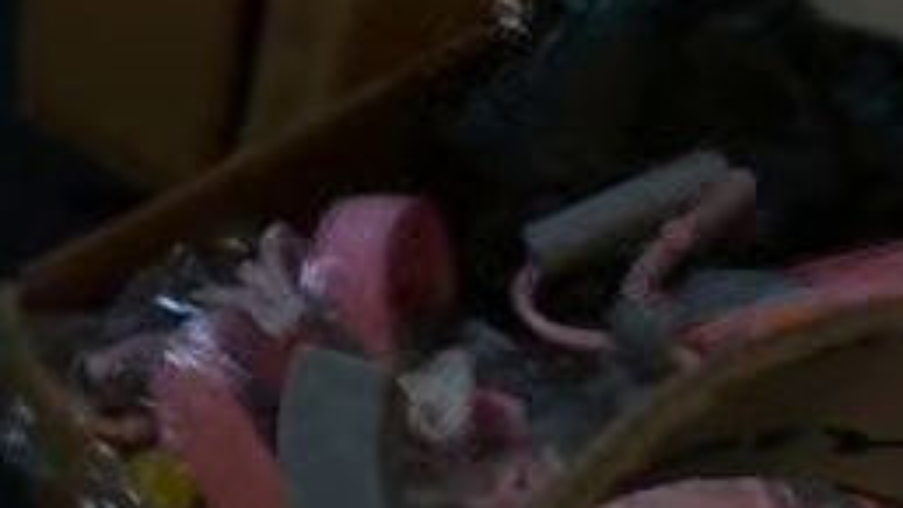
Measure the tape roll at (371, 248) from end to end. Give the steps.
True size ~ 7.7 cm
Edges: (332, 206), (434, 317)
Size in pixels = sqrt((434 - 332)**2 + (317 - 206)**2) = 151 px
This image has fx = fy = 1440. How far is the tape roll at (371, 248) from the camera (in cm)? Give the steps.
Distance = focal length * true size / size in pixels = 1440 * 7.7 / 151 = 73.4 cm
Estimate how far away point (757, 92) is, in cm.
73.8
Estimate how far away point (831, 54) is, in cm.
75.9
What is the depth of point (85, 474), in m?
0.661
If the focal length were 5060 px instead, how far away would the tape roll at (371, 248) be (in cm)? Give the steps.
Distance = focal length * true size / size in pixels = 5060 * 7.7 / 151 = 258.0 cm
